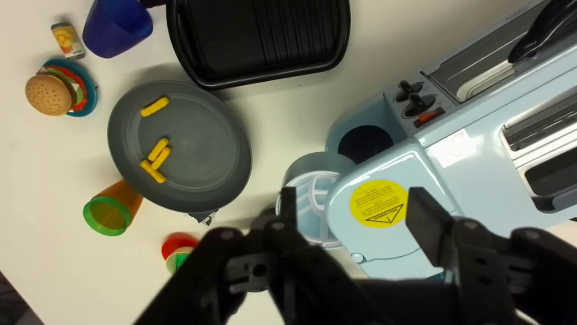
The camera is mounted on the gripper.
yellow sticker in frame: yes
